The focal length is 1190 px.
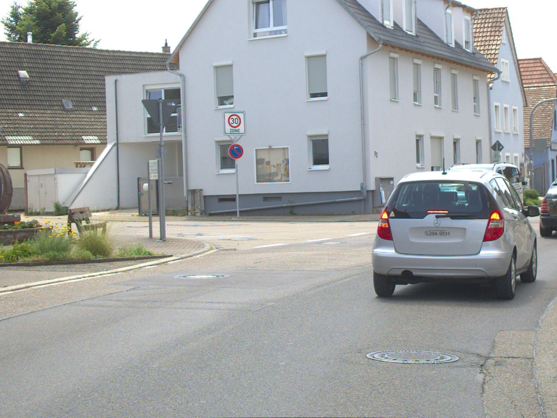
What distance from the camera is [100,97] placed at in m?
69.0

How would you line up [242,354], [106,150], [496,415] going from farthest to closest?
1. [106,150]
2. [242,354]
3. [496,415]

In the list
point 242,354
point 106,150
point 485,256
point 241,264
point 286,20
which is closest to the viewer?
point 242,354

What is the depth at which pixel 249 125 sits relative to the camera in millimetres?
45751

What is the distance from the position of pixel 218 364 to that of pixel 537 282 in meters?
8.07

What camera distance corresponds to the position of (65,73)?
68.8 m

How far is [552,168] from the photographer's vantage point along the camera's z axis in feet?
237

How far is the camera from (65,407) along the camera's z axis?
26.4 ft

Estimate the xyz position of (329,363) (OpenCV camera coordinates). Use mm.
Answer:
(422, 1273, 9922)

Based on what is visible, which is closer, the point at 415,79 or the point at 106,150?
the point at 415,79

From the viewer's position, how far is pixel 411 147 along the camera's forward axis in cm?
4710

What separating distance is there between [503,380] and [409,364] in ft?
2.82

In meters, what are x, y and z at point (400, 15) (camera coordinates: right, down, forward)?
(4.85, -7.60, 47.19)

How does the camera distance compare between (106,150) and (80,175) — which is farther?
(106,150)

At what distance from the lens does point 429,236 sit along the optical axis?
14342 millimetres

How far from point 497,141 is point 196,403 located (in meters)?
51.1

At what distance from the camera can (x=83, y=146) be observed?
218 feet

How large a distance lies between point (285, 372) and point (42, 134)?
186 ft

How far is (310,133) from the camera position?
151 ft

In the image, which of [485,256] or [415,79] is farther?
[415,79]

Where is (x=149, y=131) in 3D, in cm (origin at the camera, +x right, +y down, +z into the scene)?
(-625, -374, 5797)

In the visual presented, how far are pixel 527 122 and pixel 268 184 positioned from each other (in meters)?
22.9

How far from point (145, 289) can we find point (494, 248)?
16.0 ft
